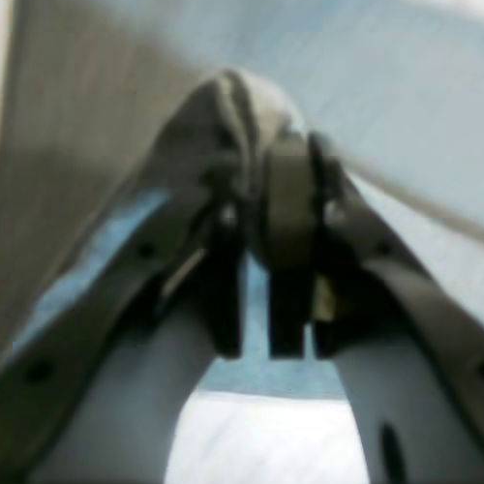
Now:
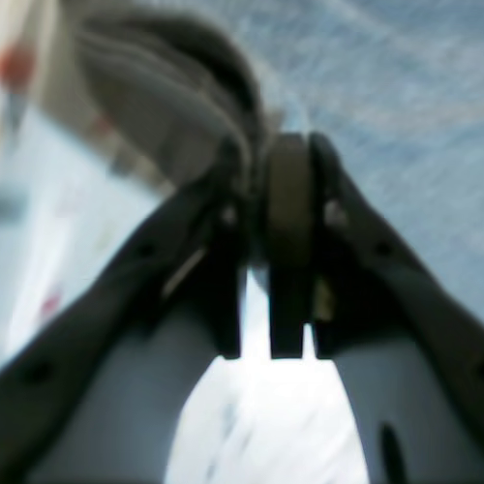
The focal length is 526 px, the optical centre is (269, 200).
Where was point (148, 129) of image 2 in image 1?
hidden
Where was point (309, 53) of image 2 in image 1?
hidden
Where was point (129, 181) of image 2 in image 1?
hidden
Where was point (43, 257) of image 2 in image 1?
hidden
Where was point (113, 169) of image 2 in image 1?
hidden
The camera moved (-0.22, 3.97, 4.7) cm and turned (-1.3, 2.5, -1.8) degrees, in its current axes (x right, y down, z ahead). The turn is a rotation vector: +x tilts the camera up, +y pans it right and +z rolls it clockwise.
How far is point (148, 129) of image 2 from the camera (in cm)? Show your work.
Match in image 1: hidden, so can't triangulate
Depth ≈ 17.6 cm
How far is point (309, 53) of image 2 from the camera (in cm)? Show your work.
Match in image 1: hidden, so can't triangulate
Depth ≈ 19.9 cm
